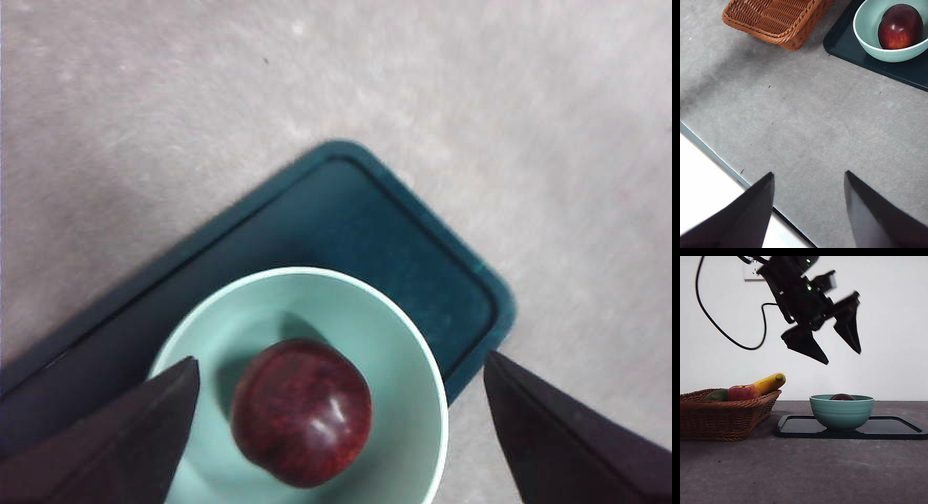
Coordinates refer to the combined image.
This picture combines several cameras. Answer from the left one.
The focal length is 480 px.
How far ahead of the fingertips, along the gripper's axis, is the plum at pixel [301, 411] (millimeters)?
55 mm
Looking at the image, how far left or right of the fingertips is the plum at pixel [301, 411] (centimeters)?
1.8 cm to the left
